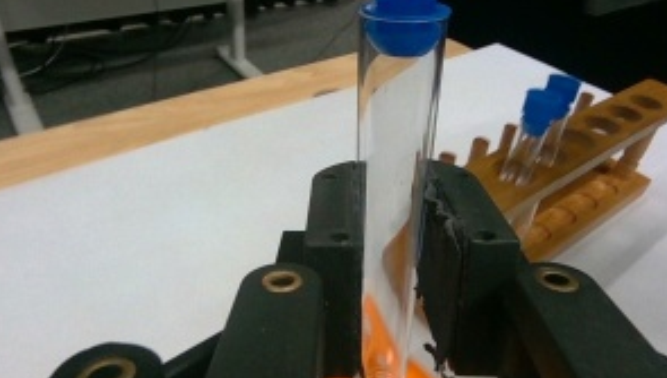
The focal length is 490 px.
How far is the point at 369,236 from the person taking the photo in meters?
0.079

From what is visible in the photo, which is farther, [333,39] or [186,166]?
[333,39]

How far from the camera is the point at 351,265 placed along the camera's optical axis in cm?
7.7

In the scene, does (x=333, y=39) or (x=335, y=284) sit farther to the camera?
(x=333, y=39)

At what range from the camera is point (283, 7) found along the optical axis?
251.5cm

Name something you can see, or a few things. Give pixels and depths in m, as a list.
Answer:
- upright tube [396,198]: 0.077 m

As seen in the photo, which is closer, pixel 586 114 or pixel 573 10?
pixel 586 114

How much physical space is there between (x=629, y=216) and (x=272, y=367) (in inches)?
15.13

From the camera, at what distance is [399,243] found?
0.262 feet

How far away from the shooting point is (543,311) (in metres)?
0.064

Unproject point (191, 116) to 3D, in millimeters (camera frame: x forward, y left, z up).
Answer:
(467, 134, 68)

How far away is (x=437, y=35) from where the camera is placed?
6.2 cm

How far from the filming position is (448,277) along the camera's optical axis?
8.0cm

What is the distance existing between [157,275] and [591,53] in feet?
3.389

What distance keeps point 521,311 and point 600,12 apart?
191 millimetres

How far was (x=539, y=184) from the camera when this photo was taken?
9.43 inches

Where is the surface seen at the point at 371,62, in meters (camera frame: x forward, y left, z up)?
(0.065, -0.005, 0.017)

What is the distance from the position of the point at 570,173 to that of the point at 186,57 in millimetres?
1956
